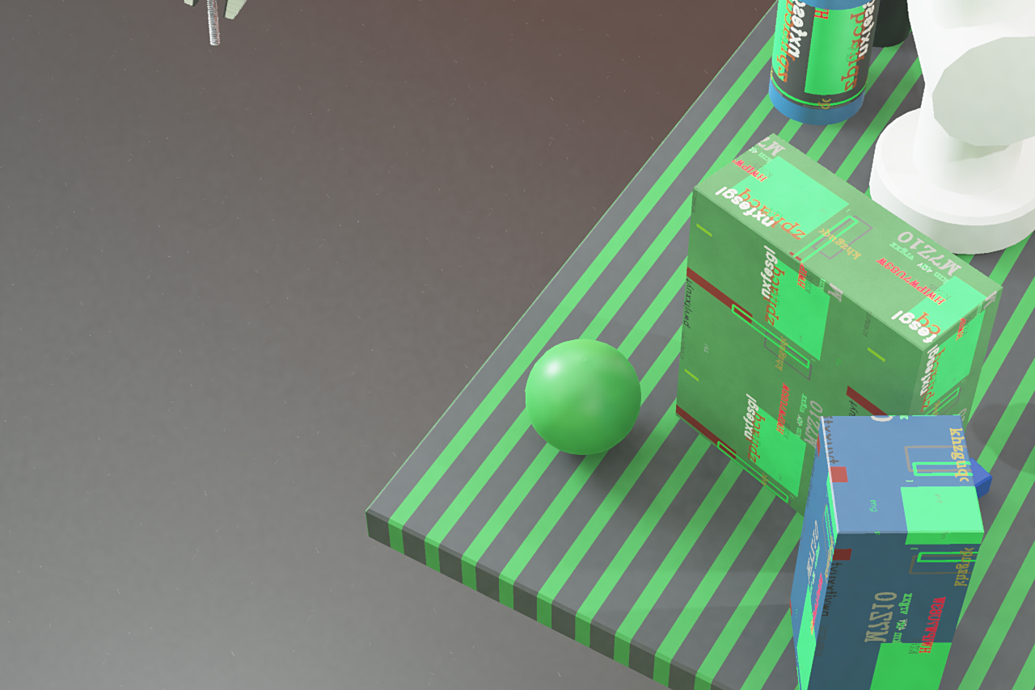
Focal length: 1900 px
Input: What distance is the box at (884, 553) from the camera at? Use cm. Format: JSON
Output: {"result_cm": 93.0}
Input: If I drew a straight line from the box at (884, 553) to the ball at (583, 397), how long would it be? Use cm. Format: JSON
Output: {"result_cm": 24.5}
Input: Which one is more distant from the lens: point (457, 231) or the ball at (583, 397)? Format: JSON
Output: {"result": "point (457, 231)"}
Input: Quick sanity check: point (459, 322) more than 100 cm out from the camera? Format: JSON
Output: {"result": true}
Input: please estimate depth for point (1003, 102)
Use cm. Format: JSON
Output: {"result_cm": 118.2}
